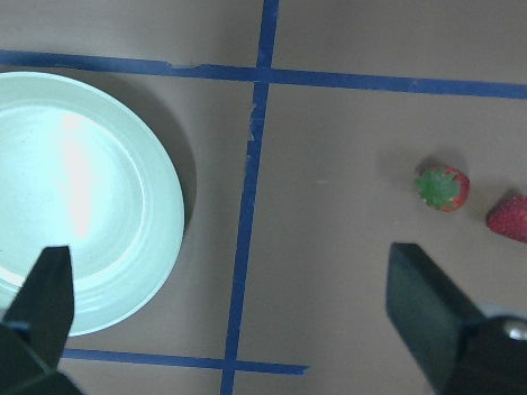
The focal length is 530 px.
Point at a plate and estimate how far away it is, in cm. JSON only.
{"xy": [23, 162], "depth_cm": 36.4}
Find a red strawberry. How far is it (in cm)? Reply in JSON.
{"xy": [515, 218], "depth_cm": 35.0}
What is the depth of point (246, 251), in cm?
38.7
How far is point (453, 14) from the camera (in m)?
0.33
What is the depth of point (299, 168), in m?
0.36
